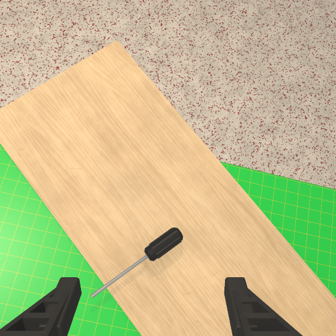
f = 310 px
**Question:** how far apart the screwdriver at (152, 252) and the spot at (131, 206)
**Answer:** roughly 7.1 centimetres

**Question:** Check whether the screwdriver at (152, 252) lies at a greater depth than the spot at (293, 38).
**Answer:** no

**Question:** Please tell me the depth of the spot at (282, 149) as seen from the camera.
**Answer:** It's roughly 131.1 centimetres from the lens.

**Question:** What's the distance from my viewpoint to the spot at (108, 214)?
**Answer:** 42.7 centimetres, roughly.

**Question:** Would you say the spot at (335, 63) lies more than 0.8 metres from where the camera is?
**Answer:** yes

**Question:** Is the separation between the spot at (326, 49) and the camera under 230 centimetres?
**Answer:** yes

